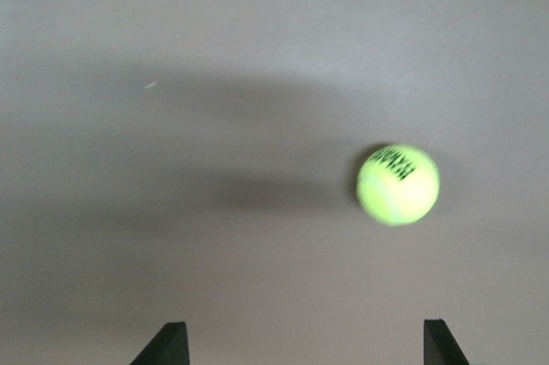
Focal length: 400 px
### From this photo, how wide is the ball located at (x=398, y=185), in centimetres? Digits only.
6.8

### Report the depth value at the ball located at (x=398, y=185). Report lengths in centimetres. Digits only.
31.7

